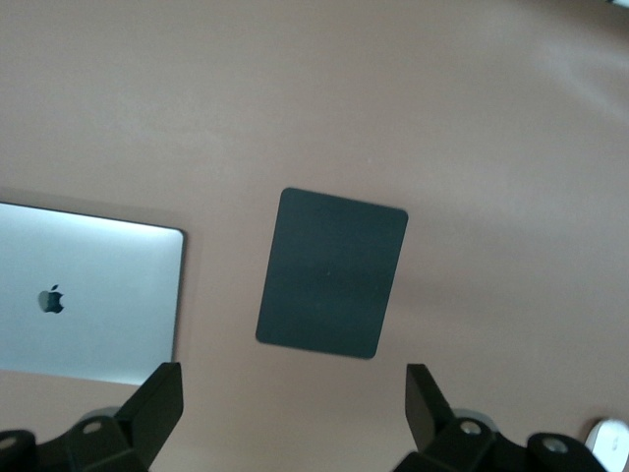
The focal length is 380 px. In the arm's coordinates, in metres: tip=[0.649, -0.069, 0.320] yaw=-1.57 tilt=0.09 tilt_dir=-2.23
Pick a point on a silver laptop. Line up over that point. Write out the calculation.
Silver laptop: at (90, 284)
Spot straight below the gripper: (290, 252)
Error right in the picture: about -0.247 m
Error up in the picture: about -0.033 m
Picture right, in the arm's axes = (cos(yaw), sin(yaw)) = (cos(-1.57), sin(-1.57)) = (0.001, -1.000)
Picture up, in the arm's axes = (-sin(yaw), cos(yaw)) = (1.000, 0.001)
Move = error right * picture right + error up * picture up = -0.247 * (0.001, -1.000) + (-0.033) * (1.000, 0.001) = (-0.033, 0.247) m
Target = tip + move = (0.649, -0.069) + (-0.033, 0.247) = (0.616, 0.178) m
Length of the move = sqrt((-0.033)^2 + 0.247^2) = 0.249 m
Lined up to begin with (within 0.02 m)? 0.249 >= 0.02, so no
